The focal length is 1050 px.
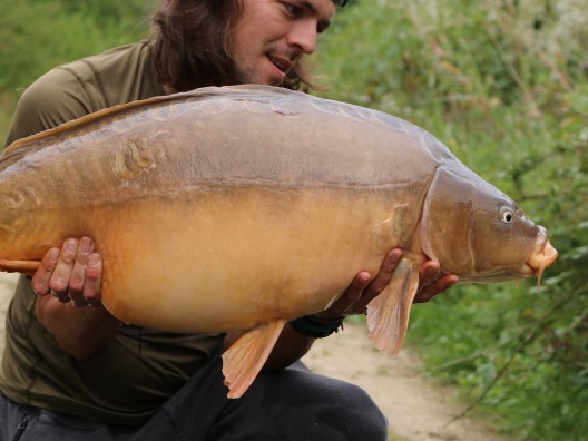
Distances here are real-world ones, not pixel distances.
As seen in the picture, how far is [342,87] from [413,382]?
11.4ft

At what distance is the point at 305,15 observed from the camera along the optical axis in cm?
233

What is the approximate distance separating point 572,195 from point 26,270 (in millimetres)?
2762

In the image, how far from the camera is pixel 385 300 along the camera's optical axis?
1.78 metres

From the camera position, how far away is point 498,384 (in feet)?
14.0

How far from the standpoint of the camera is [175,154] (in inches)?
68.0

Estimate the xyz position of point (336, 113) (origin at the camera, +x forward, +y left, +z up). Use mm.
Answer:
(1785, -73, 182)

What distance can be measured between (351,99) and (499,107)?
3.91 feet

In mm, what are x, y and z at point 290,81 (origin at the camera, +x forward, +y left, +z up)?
(2613, 10, 346)

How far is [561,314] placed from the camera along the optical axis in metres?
3.90

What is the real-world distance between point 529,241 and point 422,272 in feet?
0.64

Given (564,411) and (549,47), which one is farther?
(549,47)

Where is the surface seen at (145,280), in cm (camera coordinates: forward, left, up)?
(172, 24, -10)

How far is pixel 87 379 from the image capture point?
2.22m

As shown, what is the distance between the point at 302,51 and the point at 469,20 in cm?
513

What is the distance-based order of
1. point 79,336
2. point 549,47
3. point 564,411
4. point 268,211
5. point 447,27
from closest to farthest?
point 268,211
point 79,336
point 564,411
point 549,47
point 447,27

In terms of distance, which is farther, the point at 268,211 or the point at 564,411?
the point at 564,411

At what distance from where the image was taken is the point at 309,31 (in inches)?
91.2

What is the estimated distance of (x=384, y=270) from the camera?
1773 millimetres

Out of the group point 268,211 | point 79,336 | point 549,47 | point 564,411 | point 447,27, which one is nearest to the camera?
point 268,211

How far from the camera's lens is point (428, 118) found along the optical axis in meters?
6.50

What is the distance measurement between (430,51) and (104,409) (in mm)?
5198

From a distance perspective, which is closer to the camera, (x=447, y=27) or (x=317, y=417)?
(x=317, y=417)
